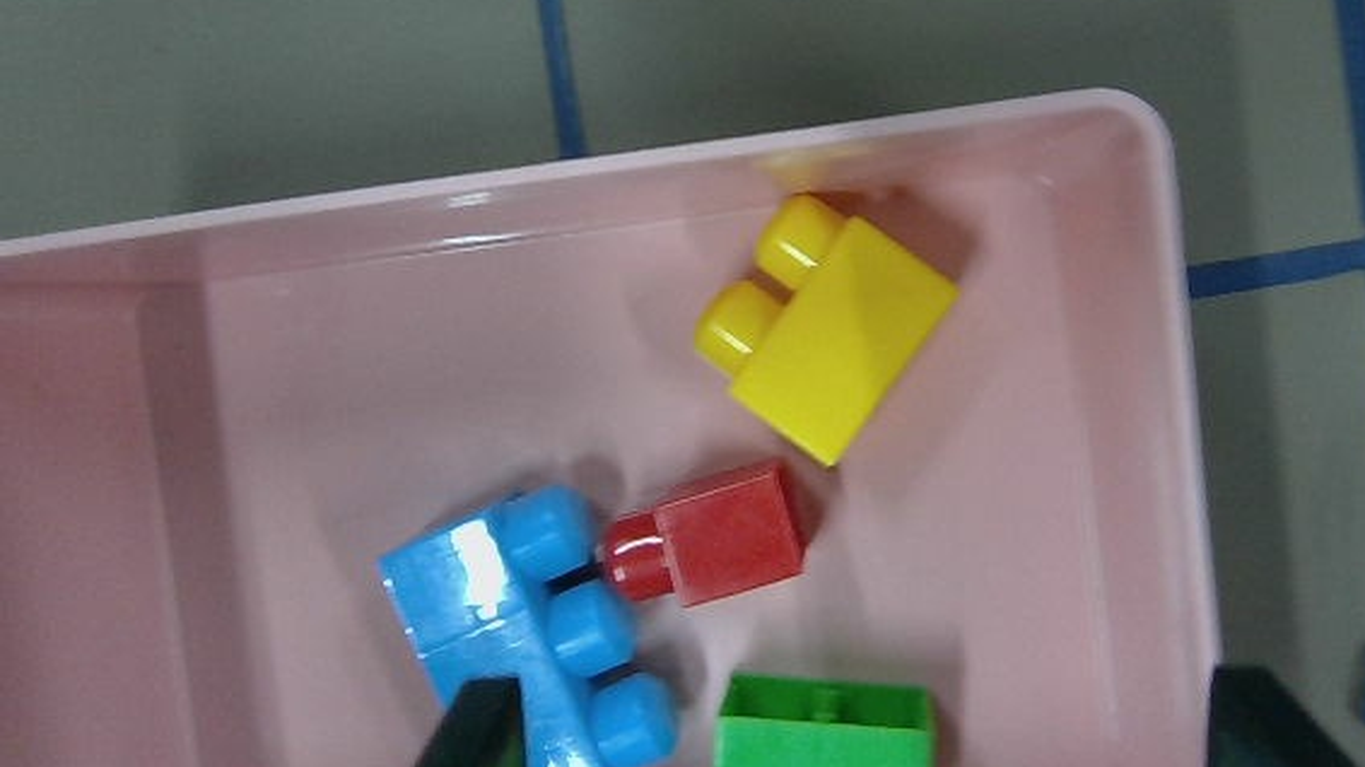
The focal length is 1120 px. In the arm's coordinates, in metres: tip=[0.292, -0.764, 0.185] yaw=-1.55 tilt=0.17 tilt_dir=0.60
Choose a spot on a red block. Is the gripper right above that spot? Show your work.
Red block: pixel (727, 539)
Where the gripper would land: (875, 493)
Gap right in the picture ≈ -0.043 m
Gap up in the picture ≈ -0.008 m
Picture right, in the arm's axes = (cos(yaw), sin(yaw)) = (cos(-1.55), sin(-1.55)) = (0.021, -1.000)
Picture up, in the arm's axes = (-sin(yaw), cos(yaw)) = (1.000, 0.021)
Move = gap right × picture right + gap up × picture up = -0.043 × (0.021, -1.000) + (-0.008) × (1.000, 0.021) = (-0.009, 0.043) m
New position = tip + move = (0.292, -0.764) + (-0.009, 0.043) = (0.283, -0.721) m
Distance to move = √((-0.009)² + 0.043²) = 0.044 m
Lined up (within 0.02 m)? 0.044 ≥ 0.02, so no
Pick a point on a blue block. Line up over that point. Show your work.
Blue block: pixel (485, 611)
Where the gripper would land: (875, 493)
Gap right in the picture ≈ -0.115 m
Gap up in the picture ≈ -0.028 m
Picture right, in the arm's axes = (cos(yaw), sin(yaw)) = (cos(-1.55), sin(-1.55)) = (0.021, -1.000)
Picture up, in the arm's axes = (-sin(yaw), cos(yaw)) = (1.000, 0.021)
Move = gap right × picture right + gap up × picture up = -0.115 × (0.021, -1.000) + (-0.028) × (1.000, 0.021) = (-0.030, 0.114) m
New position = tip + move = (0.292, -0.764) + (-0.030, 0.114) = (0.262, -0.650) m
Distance to move = √((-0.030)² + 0.114²) = 0.118 m
Already lined up (within 0.02 m)? 0.118 ≥ 0.02, so no
